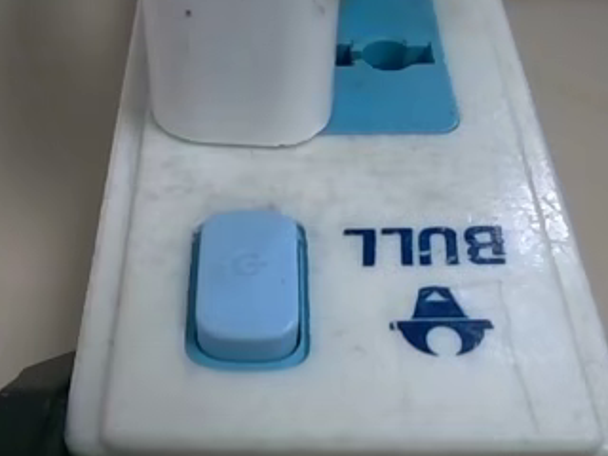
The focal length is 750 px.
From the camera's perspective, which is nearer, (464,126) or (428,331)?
(428,331)

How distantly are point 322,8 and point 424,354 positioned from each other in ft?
0.131

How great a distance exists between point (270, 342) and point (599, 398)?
34 mm

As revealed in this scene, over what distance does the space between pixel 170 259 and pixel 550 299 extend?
43mm

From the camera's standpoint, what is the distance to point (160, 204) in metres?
0.092

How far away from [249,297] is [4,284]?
0.059 m

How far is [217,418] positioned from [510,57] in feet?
0.231

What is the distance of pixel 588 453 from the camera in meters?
0.074

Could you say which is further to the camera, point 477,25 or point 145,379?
point 477,25

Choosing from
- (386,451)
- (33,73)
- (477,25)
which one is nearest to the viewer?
(386,451)

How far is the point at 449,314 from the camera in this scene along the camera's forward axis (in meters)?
0.083

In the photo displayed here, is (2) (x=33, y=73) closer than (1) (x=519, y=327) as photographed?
No

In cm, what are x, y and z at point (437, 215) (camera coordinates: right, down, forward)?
(1.6, -0.1, 9.2)

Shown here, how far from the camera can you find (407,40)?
11.2 centimetres

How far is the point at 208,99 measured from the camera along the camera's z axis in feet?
0.305

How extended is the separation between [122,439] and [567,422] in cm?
4.4

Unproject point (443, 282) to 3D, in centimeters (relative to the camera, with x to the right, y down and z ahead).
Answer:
(1.6, 0.6, 8.5)

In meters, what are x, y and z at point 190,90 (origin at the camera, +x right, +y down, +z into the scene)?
(-0.014, -0.017, 0.092)

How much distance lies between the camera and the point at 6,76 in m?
0.151

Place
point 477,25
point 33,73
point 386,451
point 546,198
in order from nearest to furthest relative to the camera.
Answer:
point 386,451
point 546,198
point 477,25
point 33,73

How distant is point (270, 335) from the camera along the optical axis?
0.076 metres

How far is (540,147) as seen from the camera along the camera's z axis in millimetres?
101

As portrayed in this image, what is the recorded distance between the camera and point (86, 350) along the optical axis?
79 millimetres
